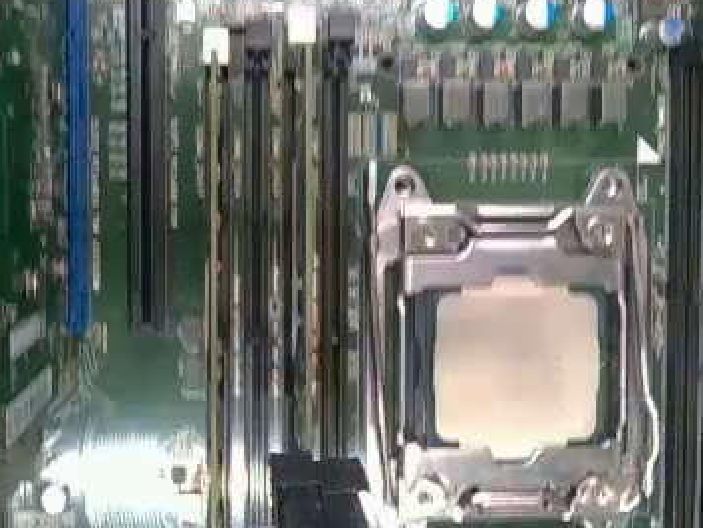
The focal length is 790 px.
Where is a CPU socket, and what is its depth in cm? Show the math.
Position in the image: (517, 411)
Endpoints: (515, 207), (515, 519)
Apparent span = 519 - 207 = 312 px
Physical span ≈ 8.3 cm
Distance from the camera = focal length * physical span / apparent span = 790 * 8.3 / 312 = 21.0 cm
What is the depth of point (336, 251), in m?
0.208
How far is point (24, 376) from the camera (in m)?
0.159
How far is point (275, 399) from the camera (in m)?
0.208
